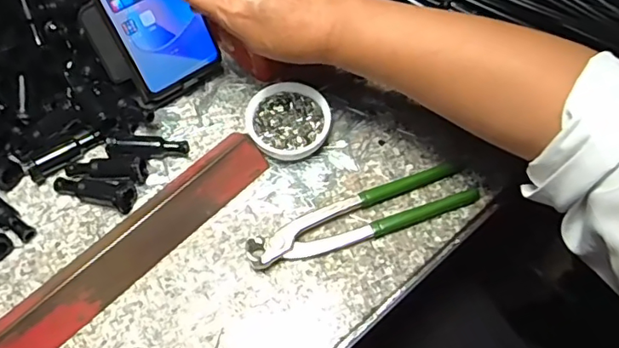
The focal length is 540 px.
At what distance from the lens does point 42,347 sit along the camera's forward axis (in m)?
0.405

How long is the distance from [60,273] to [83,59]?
19.6 cm

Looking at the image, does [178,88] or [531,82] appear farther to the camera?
[178,88]

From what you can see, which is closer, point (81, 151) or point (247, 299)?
point (247, 299)

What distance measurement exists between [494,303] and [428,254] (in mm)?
188

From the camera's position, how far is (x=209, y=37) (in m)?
0.499

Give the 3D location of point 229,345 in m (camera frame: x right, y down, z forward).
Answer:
(-0.061, 0.131, 0.411)

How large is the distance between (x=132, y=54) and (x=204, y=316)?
0.226 m

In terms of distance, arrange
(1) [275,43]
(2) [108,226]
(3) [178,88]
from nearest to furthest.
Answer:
(1) [275,43] < (2) [108,226] < (3) [178,88]

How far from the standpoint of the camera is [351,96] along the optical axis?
0.519 m

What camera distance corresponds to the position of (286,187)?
474 mm

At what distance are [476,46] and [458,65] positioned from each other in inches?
0.67

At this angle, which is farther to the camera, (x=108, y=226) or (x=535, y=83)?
(x=108, y=226)

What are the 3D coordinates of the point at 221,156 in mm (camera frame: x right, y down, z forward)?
(-74, -14, 464)

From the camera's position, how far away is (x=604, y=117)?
0.304 meters

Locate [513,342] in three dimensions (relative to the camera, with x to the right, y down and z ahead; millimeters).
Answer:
(219, 181, 566)

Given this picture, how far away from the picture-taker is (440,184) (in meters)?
0.473

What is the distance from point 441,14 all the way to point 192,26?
221 mm

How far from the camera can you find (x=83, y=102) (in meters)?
0.480

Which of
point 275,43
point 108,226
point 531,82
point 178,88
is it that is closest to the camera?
point 531,82

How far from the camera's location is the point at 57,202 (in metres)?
0.473

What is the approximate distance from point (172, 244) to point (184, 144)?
93 millimetres

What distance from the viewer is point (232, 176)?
0.470 m
